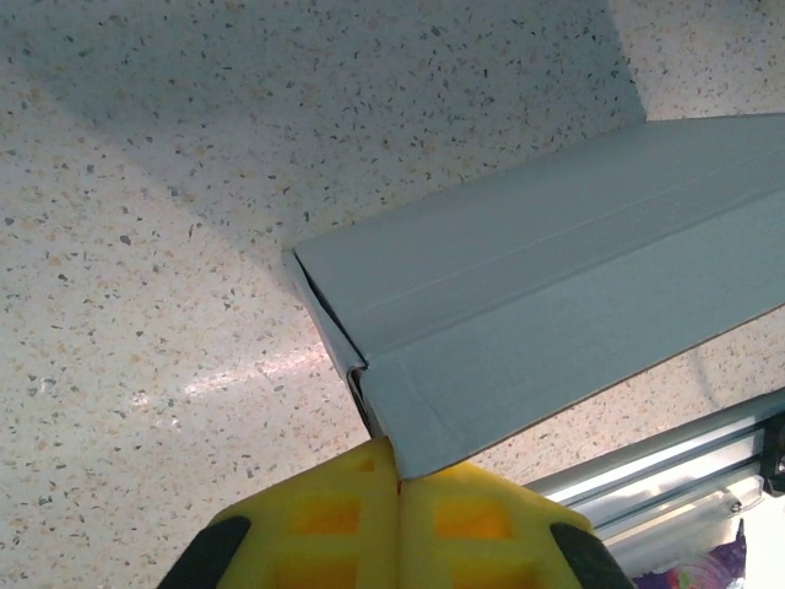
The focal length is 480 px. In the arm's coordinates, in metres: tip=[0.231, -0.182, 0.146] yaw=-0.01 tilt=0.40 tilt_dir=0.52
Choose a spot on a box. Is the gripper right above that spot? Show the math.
Box: pixel (478, 307)
Where the gripper would land: (297, 293)
Error right in the image ≈ 0.022 m
Error up in the image ≈ 0.028 m (as if seen from straight overhead; perspective puts the point's pixel below the landing spot)
Image right, in the arm's axes = (cos(yaw), sin(yaw)) = (cos(-0.01), sin(-0.01)) = (1.000, -0.010)
Image up, in the arm's axes = (-sin(yaw), cos(yaw)) = (0.010, 1.000)
Move = error right · image right + error up · image up = 0.022 · (1.000, -0.010) + 0.028 · (0.010, 1.000) = (0.022, 0.028) m
Target = tip + move = (0.231, -0.182) + (0.022, 0.028) = (0.253, -0.154) m
Length of the move = √(0.022² + 0.028²) = 0.036 m
Lined up (within 0.02 m)? 0.036 ≥ 0.02, so no
